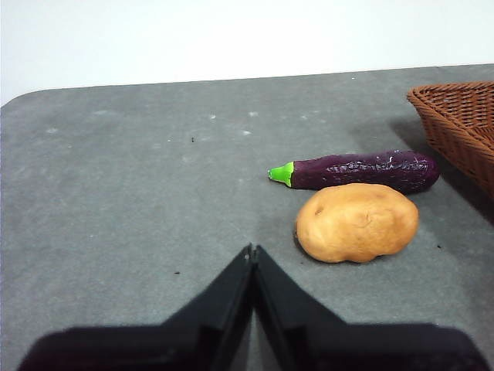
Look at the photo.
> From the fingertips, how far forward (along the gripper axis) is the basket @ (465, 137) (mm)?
Roughly 217 mm
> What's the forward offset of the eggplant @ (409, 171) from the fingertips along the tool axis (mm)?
Roughly 216 mm
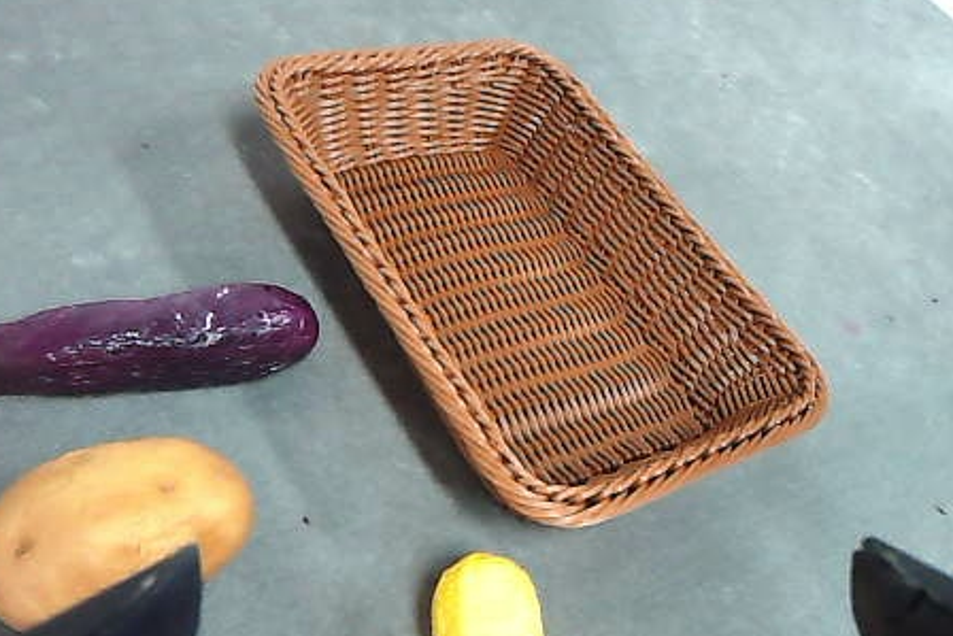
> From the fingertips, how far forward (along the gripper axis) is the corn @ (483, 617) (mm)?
Roughly 197 mm
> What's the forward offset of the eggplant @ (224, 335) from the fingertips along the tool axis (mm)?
Roughly 283 mm
